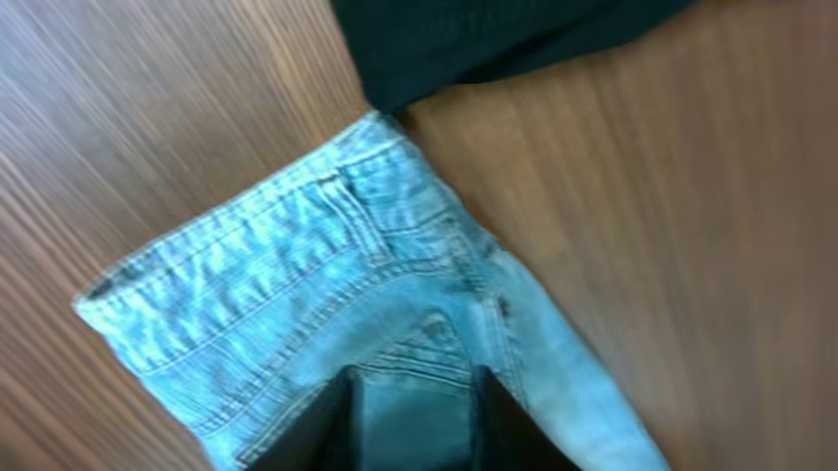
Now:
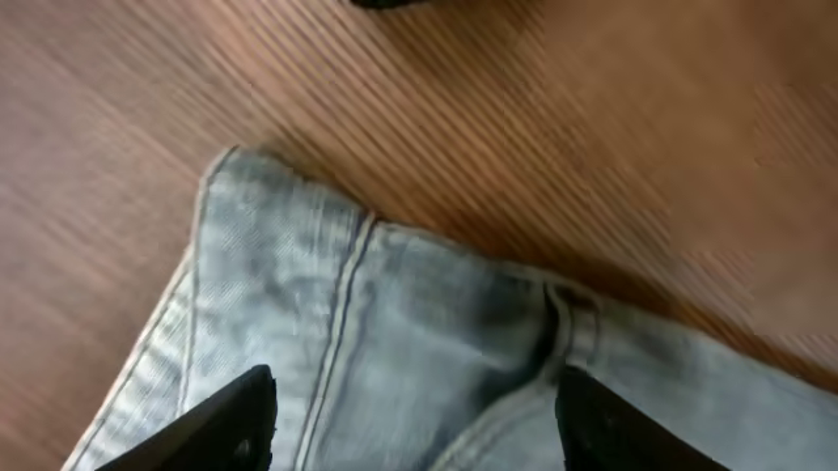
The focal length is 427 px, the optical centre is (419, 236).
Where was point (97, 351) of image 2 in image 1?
[130, 218]
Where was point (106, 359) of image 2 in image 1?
[135, 225]
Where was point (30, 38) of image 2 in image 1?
[163, 27]
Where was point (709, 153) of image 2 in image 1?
[504, 202]
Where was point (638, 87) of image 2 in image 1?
[481, 161]
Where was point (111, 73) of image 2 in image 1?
[207, 63]
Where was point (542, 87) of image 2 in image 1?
[438, 147]
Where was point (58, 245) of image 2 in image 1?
[130, 147]
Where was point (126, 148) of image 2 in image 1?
[200, 105]
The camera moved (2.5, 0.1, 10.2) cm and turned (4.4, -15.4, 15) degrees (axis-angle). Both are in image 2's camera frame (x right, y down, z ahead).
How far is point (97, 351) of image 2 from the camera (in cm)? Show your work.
Match in image 1: (130, 218)
Lens distortion: small
With the camera's turn undone = (130, 218) rotated by (-4.4, 15.4, -15) degrees = (281, 303)
Disparity in x = 281 - 97 = 184 px
Pixels from centre = 281 - 419 = -138 px
Depth = (focal length * move right - pixels from centre * move ahead) / disparity = (427 * 2.5 - (-138) * 10.2) / 184 = (1067.5 - (-1407.6)) / 184 = 2475.1 / 184 = 13.5 cm
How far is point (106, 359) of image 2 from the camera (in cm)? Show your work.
Match in image 1: (135, 225)
Lens distortion: small
With the camera's turn undone = (135, 225) rotated by (-4.4, 15.4, -15) degrees = (286, 308)
Disparity in x = 286 - 106 = 180 px
Pixels from centre = 286 - 419 = -133 px
Depth = (focal length * move right - pixels from centre * move ahead) / disparity = (427 * 2.5 - (-133) * 10.2) / 180 = (1067.5 - (-1356.6)) / 180 = 2424.1 / 180 = 13.5 cm
